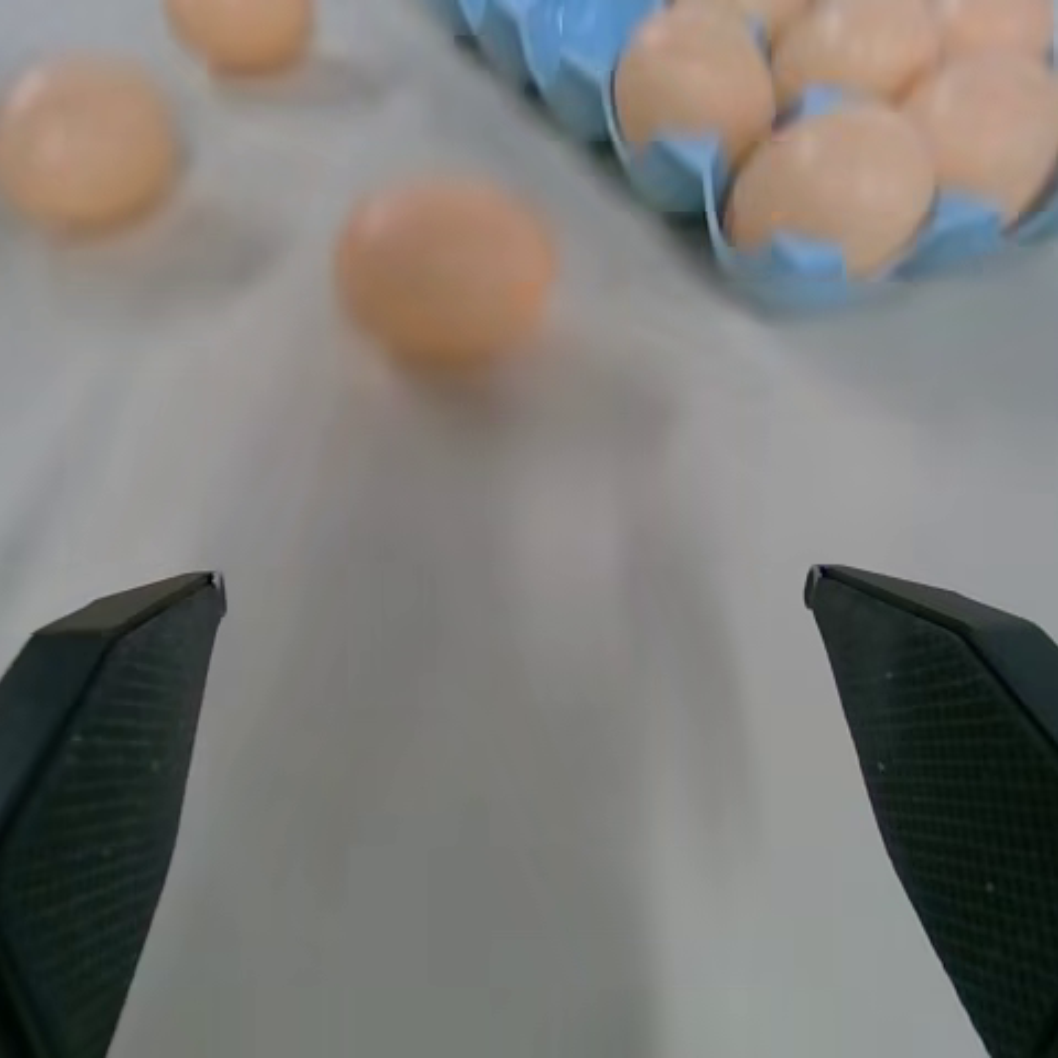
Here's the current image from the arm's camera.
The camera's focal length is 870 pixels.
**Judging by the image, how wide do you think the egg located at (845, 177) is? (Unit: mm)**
41 mm

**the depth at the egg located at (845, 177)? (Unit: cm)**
19 cm

